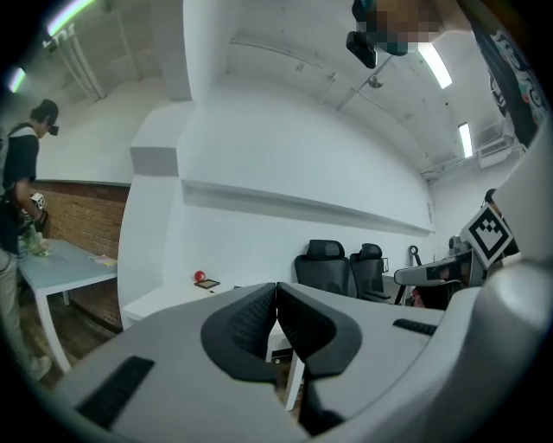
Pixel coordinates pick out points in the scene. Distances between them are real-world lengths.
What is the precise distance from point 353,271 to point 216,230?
55.44 inches

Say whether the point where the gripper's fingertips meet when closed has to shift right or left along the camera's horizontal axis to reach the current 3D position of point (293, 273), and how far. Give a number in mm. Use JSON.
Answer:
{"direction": "right", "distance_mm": 140}

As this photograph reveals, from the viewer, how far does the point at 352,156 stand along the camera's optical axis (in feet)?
4.809

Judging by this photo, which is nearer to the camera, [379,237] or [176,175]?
[176,175]

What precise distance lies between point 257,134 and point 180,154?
69.0 centimetres

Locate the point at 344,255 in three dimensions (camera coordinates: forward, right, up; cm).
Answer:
(117.3, 65.3, -33.8)

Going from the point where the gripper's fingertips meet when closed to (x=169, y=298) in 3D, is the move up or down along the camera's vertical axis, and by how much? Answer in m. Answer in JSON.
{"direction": "down", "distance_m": 0.361}

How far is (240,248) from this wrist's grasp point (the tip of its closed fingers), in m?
1.007

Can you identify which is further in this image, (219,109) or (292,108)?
(292,108)

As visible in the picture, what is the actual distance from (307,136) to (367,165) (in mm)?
1003

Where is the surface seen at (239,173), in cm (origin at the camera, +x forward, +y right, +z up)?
(96.7, -29.4, 37.3)

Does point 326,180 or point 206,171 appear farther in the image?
point 326,180

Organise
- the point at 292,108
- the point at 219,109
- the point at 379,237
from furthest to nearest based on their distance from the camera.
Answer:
the point at 379,237, the point at 292,108, the point at 219,109

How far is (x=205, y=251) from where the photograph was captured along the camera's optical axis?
95.7 cm

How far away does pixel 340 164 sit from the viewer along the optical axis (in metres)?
1.348

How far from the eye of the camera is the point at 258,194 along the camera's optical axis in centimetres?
108.2

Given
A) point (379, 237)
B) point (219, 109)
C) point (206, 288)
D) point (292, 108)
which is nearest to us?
point (206, 288)

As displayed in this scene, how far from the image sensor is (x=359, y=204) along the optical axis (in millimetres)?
1339

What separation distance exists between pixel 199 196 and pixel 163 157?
0.420 m

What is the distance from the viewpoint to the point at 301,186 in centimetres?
112.7

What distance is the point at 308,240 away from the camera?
126.1 cm

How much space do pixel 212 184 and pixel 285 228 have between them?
2.396ft

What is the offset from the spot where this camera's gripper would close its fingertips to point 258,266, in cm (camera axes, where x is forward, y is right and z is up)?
(96.4, -16.7, -33.0)

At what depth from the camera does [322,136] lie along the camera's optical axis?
52.69 inches

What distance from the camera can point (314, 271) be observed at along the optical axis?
1123 mm

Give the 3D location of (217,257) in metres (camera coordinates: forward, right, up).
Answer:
(0.980, -0.485, -0.293)

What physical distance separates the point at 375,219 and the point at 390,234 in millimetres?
593
